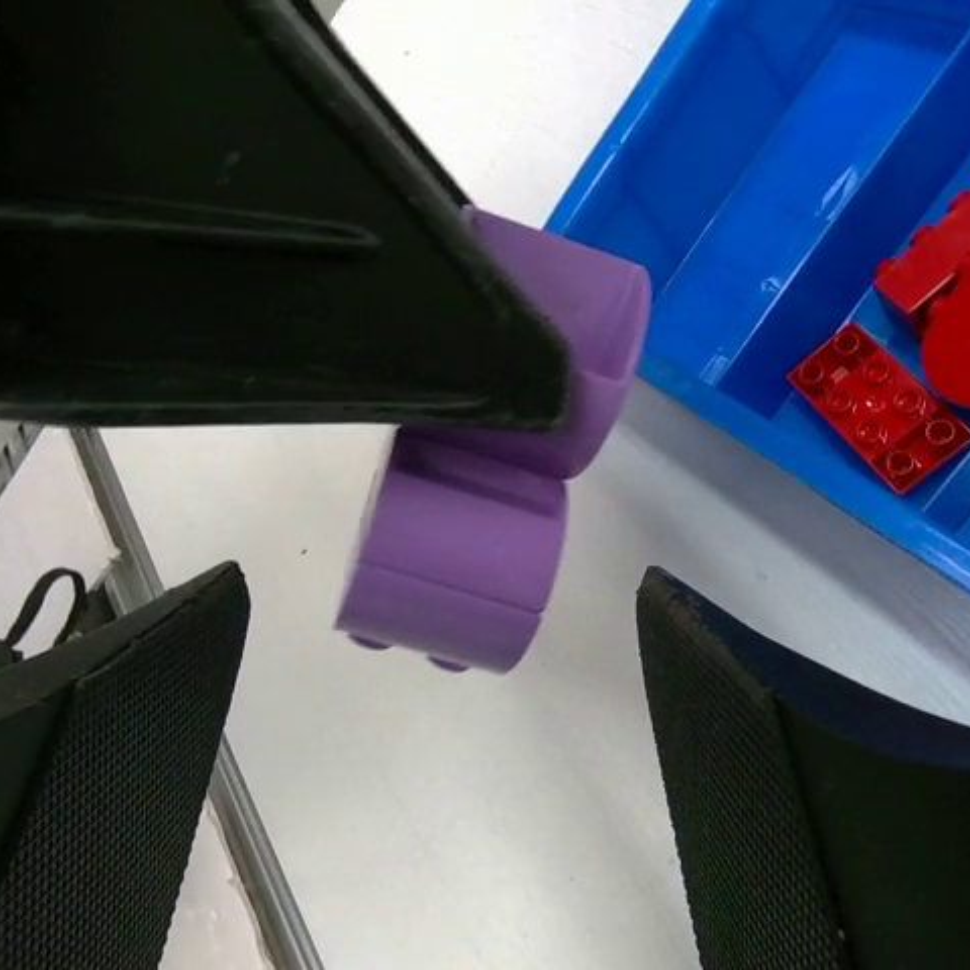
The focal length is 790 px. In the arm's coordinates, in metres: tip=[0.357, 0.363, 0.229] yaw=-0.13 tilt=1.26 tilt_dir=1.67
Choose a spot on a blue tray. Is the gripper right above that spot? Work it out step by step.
Blue tray: at (789, 136)
Spot straight below the gripper: (439, 584)
Error right in the image ≈ 0.037 m
Error up in the image ≈ 0.228 m
Image right, in the arm's axes = (cos(yaw), sin(yaw)) = (cos(-0.13), sin(-0.13)) = (0.992, -0.130)
Image up, in the arm's axes = (-sin(yaw), cos(yaw)) = (0.130, 0.992)
Move = error right · image right + error up · image up = 0.037 · (0.992, -0.130) + 0.228 · (0.130, 0.992) = (0.066, 0.221) m
Goal = tip + move = (0.357, 0.363) + (0.066, 0.221) = (0.423, 0.584) m
Length of the move = √(0.066² + 0.221²) = 0.231 m
Lined up (within 0.02 m)? 0.231 ≥ 0.02, so no
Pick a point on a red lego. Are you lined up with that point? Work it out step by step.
Red lego: at (857, 384)
Spot straight below the gripper: (439, 584)
Error right in the image ≈ 0.051 m
Error up in the image ≈ 0.098 m
Image right, in the arm's axes = (cos(yaw), sin(yaw)) = (cos(-0.13), sin(-0.13)) = (0.992, -0.130)
Image up, in the arm's axes = (-sin(yaw), cos(yaw)) = (0.130, 0.992)
Move = error right · image right + error up · image up = 0.051 · (0.992, -0.130) + 0.098 · (0.130, 0.992) = (0.063, 0.091) m
Goal = tip + move = (0.357, 0.363) + (0.063, 0.091) = (0.420, 0.454) m
Length of the move = √(0.063² + 0.091²) = 0.111 m
Lined up (within 0.02 m)? 0.111 ≥ 0.02, so no
